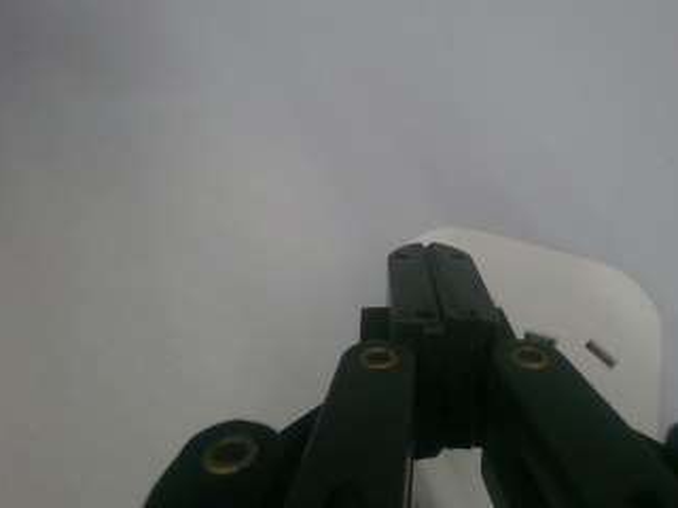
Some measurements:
Input: What's the camera-distance offset of the point at <361, 115> beyond the point at <344, 324>?
Output: 3.3 centimeters.
Input: Between the point at <210, 79> and the point at <630, 327>, what's the distance?
Output: 16.9 centimeters.
Input: Compute the depth of the point at <630, 327> in camera coordinates.
Output: 10.4 centimeters.
Input: What's the distance from my viewpoint to the point at <259, 172>?
Output: 16.7 centimeters.
